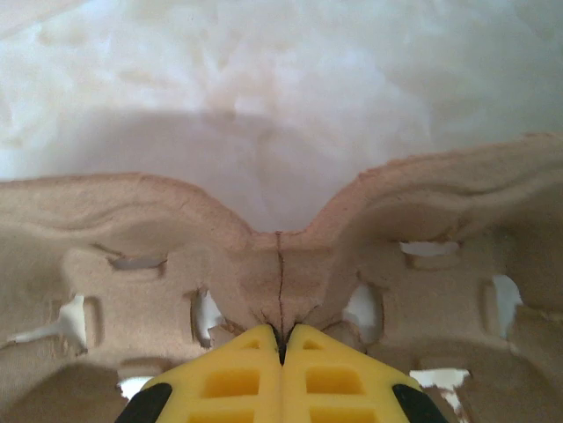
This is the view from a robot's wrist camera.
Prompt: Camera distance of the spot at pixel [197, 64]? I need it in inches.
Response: About 5 in from the camera.

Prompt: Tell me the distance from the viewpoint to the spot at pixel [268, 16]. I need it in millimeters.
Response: 140 mm, roughly.

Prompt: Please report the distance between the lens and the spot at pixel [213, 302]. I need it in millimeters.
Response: It's roughly 120 mm from the lens.

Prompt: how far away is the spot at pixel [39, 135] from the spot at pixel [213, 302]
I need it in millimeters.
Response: I get 99 mm.

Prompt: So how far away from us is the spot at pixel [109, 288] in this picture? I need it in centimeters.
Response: Approximately 11 cm.

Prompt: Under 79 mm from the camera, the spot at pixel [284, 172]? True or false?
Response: false

